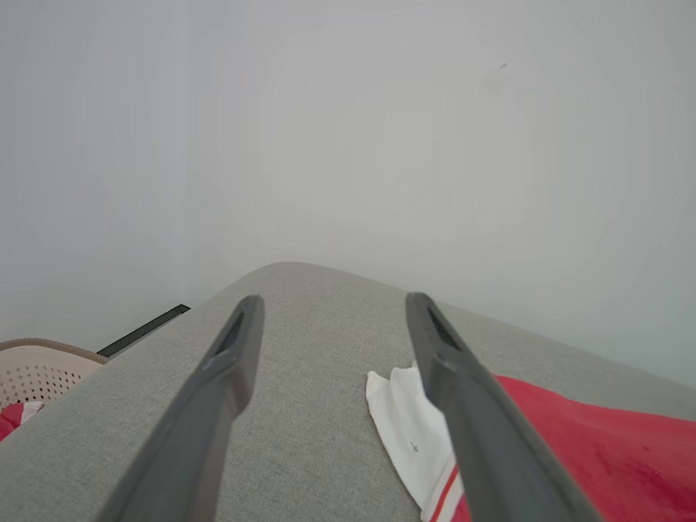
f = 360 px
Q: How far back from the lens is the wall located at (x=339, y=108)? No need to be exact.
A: 65 cm.
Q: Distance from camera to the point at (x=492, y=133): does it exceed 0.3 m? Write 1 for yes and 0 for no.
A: 1
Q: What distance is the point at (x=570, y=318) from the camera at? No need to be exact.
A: 63 cm.
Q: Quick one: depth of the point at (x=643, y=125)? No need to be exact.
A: 52 cm.
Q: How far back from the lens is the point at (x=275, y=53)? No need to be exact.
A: 66 cm.
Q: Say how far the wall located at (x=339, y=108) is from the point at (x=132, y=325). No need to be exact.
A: 66 cm.
